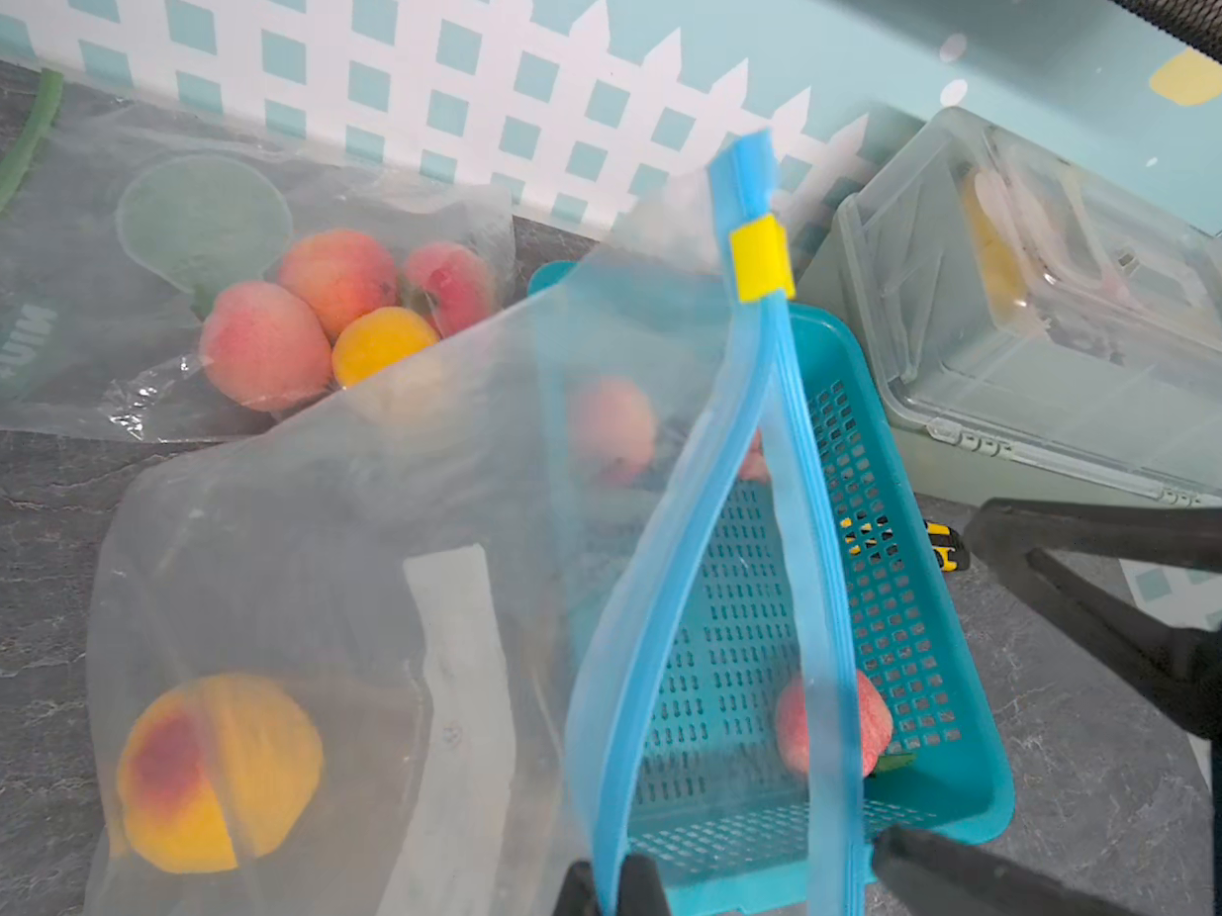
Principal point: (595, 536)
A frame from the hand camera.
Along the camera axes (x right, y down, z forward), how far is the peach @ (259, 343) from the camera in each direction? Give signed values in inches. (-7.7, -3.8, 14.7)
